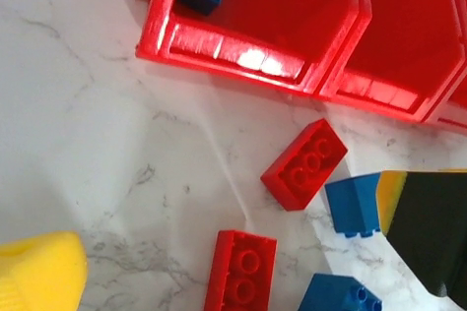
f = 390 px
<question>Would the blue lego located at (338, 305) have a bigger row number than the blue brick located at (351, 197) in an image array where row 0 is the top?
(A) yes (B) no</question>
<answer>(A) yes</answer>
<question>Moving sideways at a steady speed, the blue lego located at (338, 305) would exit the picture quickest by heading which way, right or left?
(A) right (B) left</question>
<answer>(A) right</answer>
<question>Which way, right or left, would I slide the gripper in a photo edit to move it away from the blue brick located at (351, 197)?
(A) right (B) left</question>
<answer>(B) left</answer>
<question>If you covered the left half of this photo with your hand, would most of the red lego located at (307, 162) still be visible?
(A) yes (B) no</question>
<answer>(A) yes</answer>
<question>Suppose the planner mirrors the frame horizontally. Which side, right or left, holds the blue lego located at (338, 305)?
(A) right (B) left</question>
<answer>(B) left</answer>
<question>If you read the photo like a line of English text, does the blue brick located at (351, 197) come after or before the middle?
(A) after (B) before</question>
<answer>(A) after</answer>
